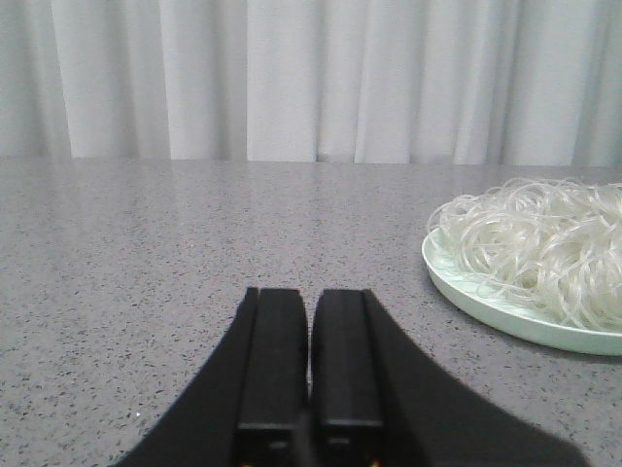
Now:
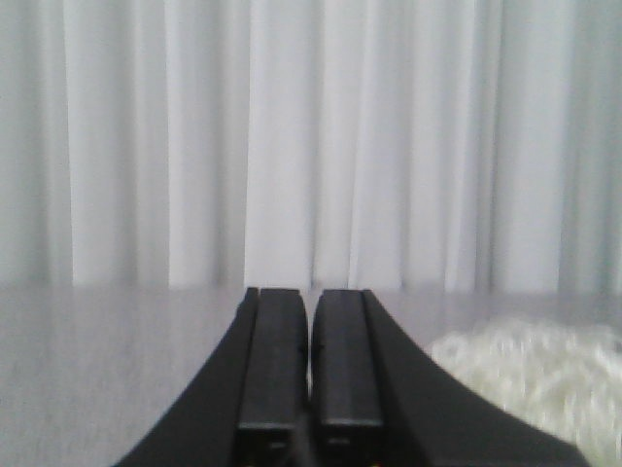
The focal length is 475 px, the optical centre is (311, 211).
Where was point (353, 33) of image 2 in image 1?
out of view
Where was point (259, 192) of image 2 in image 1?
[261, 55]
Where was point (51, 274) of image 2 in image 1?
[48, 145]
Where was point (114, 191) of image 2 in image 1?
[104, 53]
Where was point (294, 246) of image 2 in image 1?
[299, 116]
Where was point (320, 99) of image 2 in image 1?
out of view
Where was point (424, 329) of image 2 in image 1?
[431, 197]
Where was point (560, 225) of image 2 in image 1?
[583, 92]
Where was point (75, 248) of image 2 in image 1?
[69, 116]
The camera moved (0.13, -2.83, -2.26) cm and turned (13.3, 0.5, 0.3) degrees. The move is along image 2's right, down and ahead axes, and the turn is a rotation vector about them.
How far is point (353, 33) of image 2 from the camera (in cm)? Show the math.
Same point in image 1: out of view, so can't triangulate
Depth ≈ 69.8 cm
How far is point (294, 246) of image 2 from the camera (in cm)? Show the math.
Same point in image 1: (299, 116)
Lens distortion: small
Corrected for the turn = (299, 116) rotated by (-13.3, -0.5, -0.3) degrees = (295, 228)
Disparity in y = 228 - 246 = -18 px
Pixels from centre = 228 - 211 = 17 px
Depth = (focal length * move down - pixels from centre * move ahead) / disparity = (475 * (-2.83) - 17 * (-2.26)) / (-18) = (-1344.25 - (-38.42)) / (-18) = -1305.83 / (-18) = 72.5 cm
